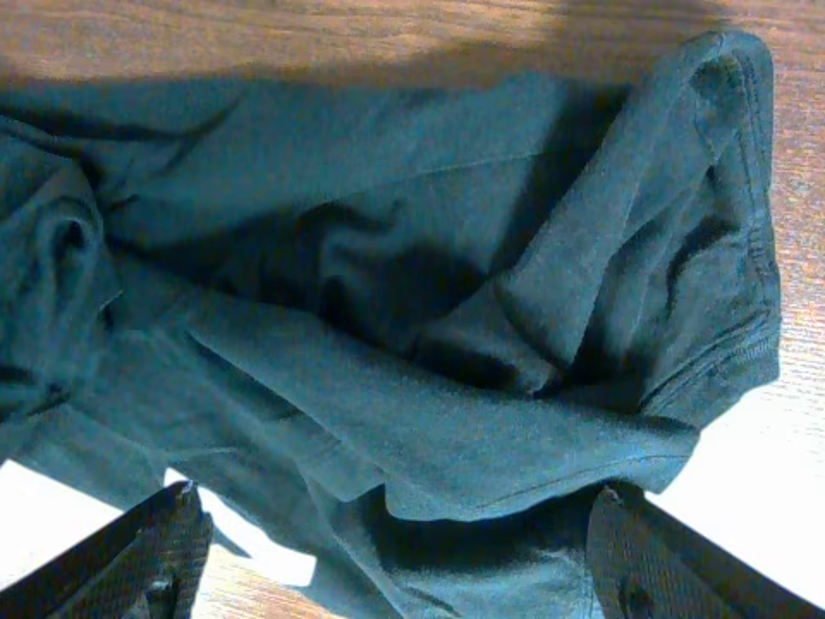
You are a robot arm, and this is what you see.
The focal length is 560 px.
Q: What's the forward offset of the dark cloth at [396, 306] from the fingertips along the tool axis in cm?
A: Approx. 11.9 centimeters
